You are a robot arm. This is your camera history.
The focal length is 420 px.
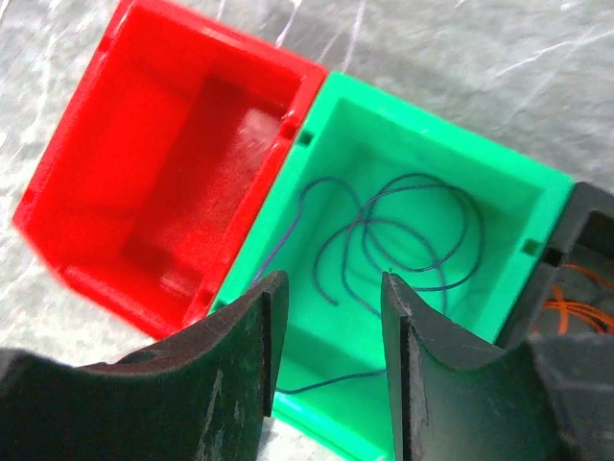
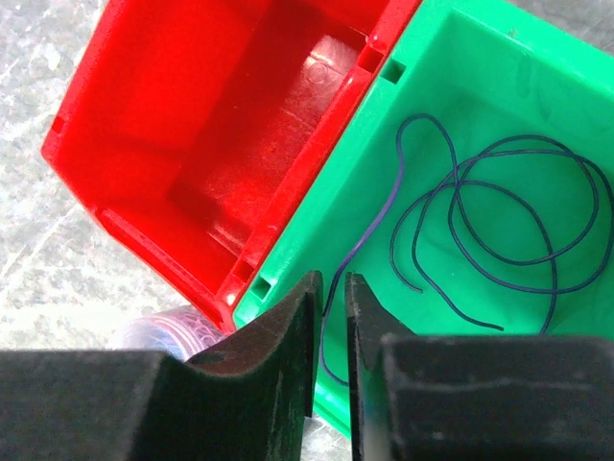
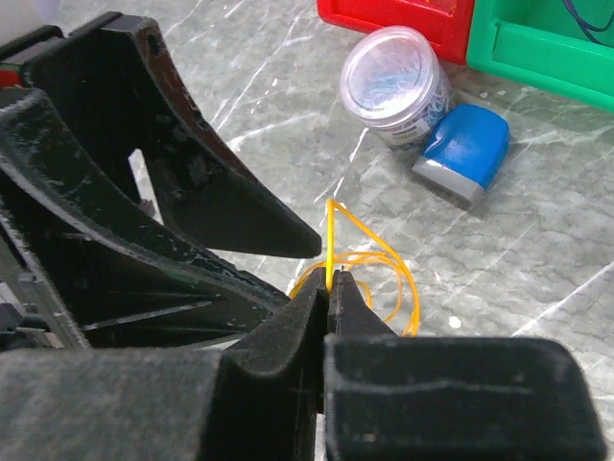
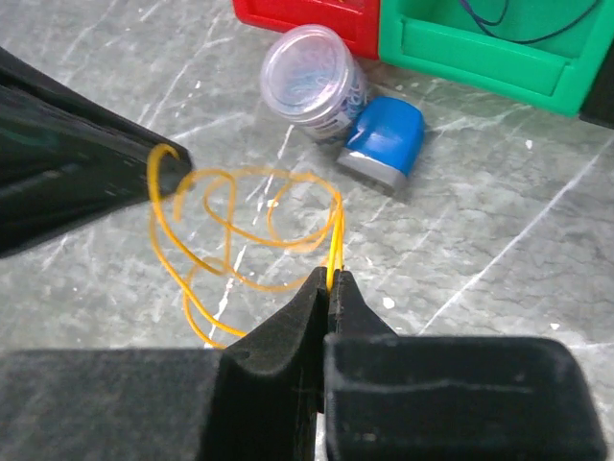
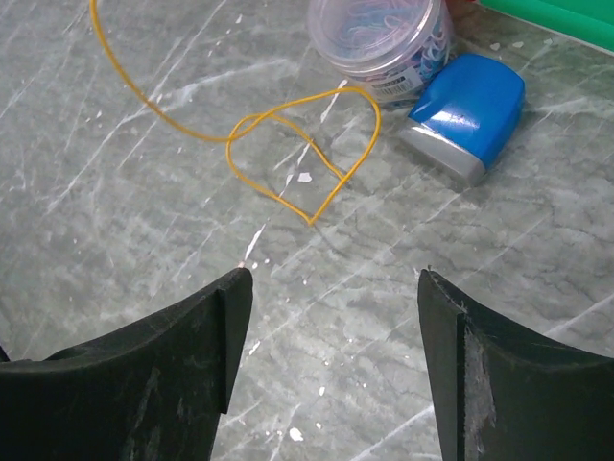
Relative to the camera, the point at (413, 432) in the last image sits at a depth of 0.19m.
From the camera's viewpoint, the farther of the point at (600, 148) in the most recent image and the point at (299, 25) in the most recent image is the point at (299, 25) in the most recent image.
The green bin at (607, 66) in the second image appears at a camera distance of 0.11m.
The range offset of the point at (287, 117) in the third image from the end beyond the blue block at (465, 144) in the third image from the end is 0.10m.
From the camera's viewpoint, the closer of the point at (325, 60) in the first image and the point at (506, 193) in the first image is the point at (506, 193) in the first image.
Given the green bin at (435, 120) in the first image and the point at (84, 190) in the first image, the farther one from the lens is the point at (84, 190) in the first image.
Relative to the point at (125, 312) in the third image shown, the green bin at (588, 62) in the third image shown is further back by 0.03m.
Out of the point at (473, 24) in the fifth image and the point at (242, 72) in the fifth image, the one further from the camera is the point at (242, 72) in the fifth image.
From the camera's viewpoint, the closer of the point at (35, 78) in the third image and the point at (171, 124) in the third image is the point at (35, 78) in the third image.
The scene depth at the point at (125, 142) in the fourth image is 0.16m.
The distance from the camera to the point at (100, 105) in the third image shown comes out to 0.15m.
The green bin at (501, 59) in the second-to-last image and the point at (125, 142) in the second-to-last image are 0.19m apart.
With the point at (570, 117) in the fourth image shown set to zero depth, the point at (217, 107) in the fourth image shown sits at 0.14m.
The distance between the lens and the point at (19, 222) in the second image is 0.32m.
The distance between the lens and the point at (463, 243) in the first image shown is 0.25m.
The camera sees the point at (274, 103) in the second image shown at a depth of 0.24m.
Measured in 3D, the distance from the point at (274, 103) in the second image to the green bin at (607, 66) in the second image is 0.17m.
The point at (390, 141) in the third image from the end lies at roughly 0.26m from the camera.
